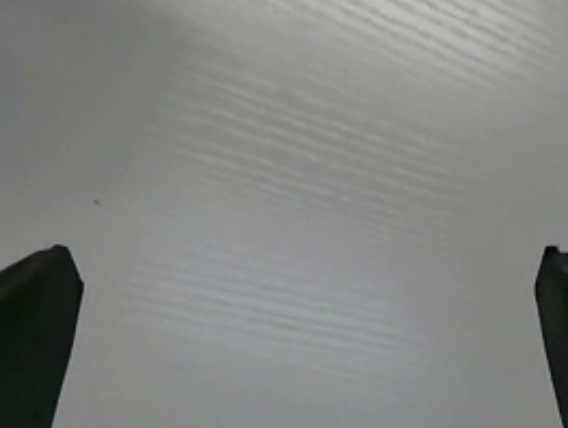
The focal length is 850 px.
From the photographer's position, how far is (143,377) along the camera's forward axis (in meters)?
0.302

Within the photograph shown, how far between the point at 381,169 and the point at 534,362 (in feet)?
0.389

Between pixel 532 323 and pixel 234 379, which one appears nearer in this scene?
pixel 234 379

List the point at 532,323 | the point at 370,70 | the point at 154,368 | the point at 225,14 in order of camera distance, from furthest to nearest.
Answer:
1. the point at 532,323
2. the point at 154,368
3. the point at 370,70
4. the point at 225,14

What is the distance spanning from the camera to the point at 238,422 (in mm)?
321

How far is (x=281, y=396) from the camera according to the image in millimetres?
322

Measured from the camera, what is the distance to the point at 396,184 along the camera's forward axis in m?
0.300

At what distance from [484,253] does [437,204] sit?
3.2cm

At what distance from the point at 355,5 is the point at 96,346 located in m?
0.142

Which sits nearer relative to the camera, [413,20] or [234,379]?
[413,20]

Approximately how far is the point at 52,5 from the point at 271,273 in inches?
4.55

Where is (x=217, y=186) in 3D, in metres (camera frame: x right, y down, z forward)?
(-0.022, -0.009, 0.281)

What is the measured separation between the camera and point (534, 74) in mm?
297

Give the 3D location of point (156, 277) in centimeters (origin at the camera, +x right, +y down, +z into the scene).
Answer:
(-4.2, 2.1, 28.8)

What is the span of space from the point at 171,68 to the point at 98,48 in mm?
23

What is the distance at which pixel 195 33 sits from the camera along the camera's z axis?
0.850 ft

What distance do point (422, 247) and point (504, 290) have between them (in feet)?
0.145

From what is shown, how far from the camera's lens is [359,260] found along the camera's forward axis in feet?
1.009

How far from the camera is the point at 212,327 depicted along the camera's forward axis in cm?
30.2

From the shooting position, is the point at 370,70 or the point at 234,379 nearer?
the point at 370,70

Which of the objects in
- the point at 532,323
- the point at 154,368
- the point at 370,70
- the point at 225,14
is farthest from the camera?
the point at 532,323

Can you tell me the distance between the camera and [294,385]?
0.321m

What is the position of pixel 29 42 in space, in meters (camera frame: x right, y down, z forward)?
(-0.073, -0.050, 0.247)
